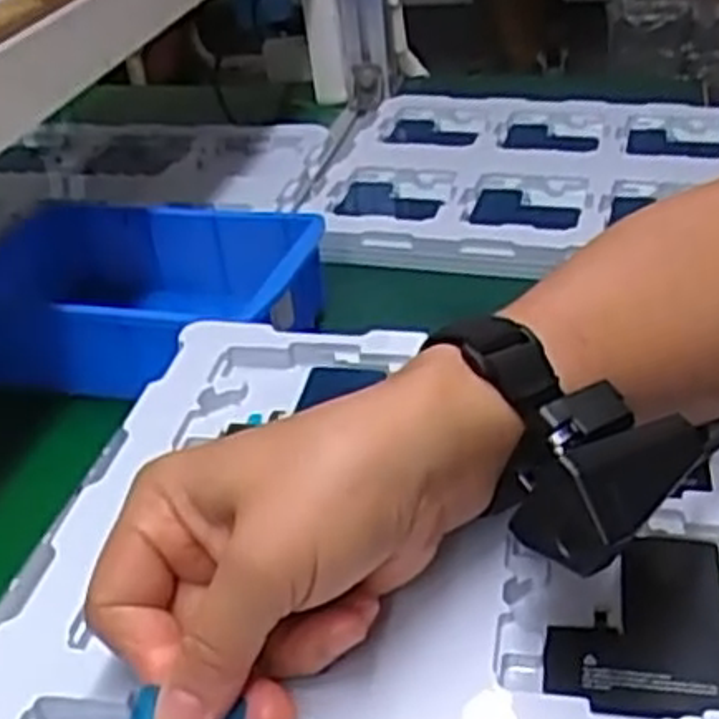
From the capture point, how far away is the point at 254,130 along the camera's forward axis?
0.90 metres

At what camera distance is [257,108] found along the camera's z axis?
109.4 cm

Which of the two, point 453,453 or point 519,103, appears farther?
point 519,103

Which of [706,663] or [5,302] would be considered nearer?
[706,663]

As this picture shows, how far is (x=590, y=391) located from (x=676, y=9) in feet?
8.21

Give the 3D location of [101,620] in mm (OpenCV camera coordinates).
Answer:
(-73, 75, 295)

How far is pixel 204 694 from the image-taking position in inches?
11.02

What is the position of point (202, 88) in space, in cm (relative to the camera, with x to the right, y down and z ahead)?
(-15.5, -26.9, 103.8)

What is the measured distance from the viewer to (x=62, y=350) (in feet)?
1.87

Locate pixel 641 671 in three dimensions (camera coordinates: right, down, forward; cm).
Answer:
(8.8, 9.8, 31.0)

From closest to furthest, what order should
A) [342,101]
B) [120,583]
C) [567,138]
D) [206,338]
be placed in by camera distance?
[120,583] < [206,338] < [567,138] < [342,101]

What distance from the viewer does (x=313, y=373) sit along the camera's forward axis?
0.47m

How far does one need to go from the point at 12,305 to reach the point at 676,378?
0.37 meters

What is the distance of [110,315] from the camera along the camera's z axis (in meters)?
0.56

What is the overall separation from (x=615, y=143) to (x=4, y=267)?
18.25 inches

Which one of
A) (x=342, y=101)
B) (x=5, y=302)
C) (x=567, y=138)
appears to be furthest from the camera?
(x=342, y=101)

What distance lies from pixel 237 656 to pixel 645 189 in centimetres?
55.1

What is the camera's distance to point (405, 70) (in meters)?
1.03

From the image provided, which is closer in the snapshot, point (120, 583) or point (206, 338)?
point (120, 583)

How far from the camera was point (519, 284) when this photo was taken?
2.230 feet

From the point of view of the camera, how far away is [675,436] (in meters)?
0.32

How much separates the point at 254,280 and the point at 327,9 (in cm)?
38.3

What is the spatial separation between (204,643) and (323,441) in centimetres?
6.4
